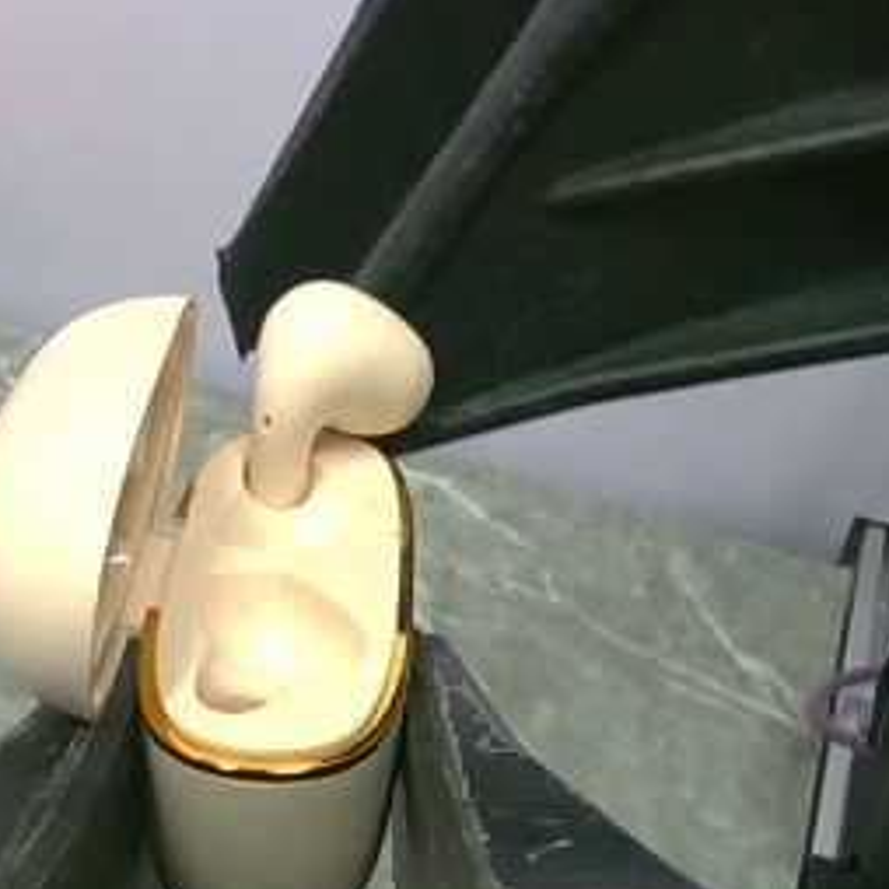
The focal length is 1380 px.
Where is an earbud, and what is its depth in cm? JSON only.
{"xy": [344, 365], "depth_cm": 13.3}
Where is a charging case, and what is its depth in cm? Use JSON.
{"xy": [267, 614], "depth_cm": 12.2}
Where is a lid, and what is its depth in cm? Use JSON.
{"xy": [75, 463], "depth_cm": 11.1}
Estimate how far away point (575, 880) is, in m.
0.082
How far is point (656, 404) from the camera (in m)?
0.763
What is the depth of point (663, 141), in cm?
14.4
